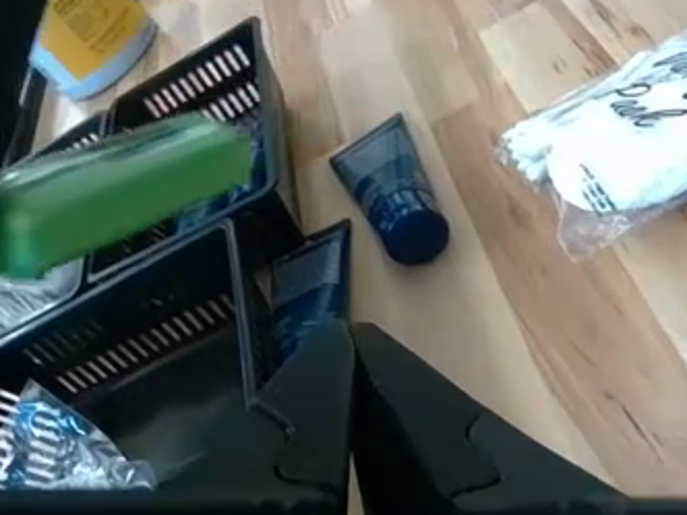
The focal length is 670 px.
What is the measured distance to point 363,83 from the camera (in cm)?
40.1

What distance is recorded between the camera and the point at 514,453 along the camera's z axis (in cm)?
6.6

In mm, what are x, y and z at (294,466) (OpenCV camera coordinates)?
(-5, 19, 61)

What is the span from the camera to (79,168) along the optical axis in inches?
6.64

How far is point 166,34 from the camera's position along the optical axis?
57.9cm

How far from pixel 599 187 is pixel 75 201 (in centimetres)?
18.5

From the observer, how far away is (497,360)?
26.2cm

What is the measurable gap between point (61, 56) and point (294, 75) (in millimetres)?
232

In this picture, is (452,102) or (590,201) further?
(452,102)

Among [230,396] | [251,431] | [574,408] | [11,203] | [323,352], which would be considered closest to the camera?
[251,431]

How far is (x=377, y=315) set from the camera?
0.300 metres

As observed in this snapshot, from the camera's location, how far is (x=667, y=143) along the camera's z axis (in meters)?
0.247

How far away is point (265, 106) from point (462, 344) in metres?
0.159

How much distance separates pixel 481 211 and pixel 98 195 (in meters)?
0.188

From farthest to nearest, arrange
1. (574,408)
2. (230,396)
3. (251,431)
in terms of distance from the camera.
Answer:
(230,396), (574,408), (251,431)

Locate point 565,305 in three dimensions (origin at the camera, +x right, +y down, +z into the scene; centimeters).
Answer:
(8.4, 1.8, 26.2)

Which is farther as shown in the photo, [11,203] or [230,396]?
[230,396]

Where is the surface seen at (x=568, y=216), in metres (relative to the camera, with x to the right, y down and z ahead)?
(0.091, -0.017, 0.281)

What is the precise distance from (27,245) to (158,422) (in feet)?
0.623

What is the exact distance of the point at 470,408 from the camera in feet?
0.247

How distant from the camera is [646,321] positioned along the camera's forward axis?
24.4 centimetres

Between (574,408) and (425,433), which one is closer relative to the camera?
(425,433)

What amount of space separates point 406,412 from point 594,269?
21.0 centimetres
